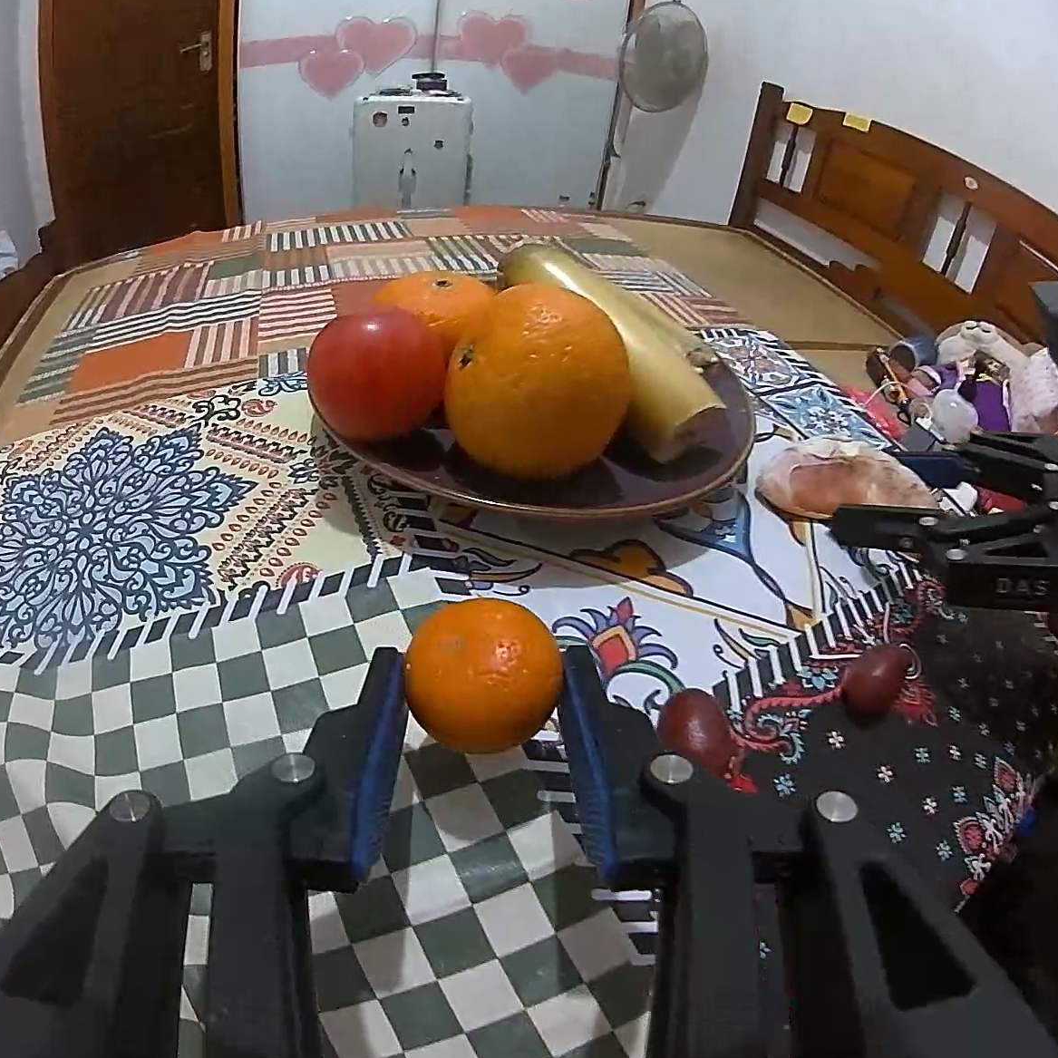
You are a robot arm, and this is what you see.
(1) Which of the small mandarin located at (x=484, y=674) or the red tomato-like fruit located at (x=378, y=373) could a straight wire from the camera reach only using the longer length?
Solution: The red tomato-like fruit
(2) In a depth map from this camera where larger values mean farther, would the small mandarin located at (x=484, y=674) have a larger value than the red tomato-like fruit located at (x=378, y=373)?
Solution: No
